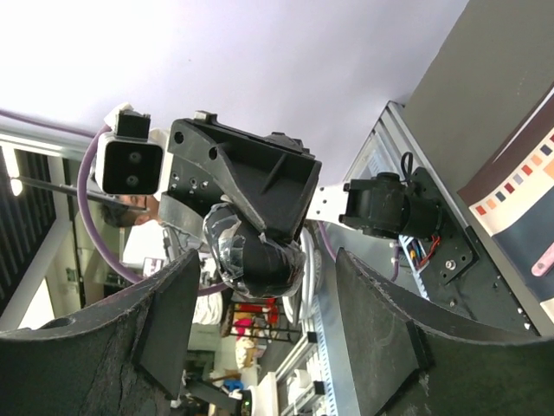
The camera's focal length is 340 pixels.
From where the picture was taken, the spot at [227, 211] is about 6.7 inches away.
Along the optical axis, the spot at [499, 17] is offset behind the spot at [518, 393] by 16.9 inches.
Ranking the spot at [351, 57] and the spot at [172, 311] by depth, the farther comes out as the spot at [351, 57].
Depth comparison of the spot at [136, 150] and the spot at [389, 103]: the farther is the spot at [389, 103].
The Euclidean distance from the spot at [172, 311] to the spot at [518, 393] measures 3.5 inches.
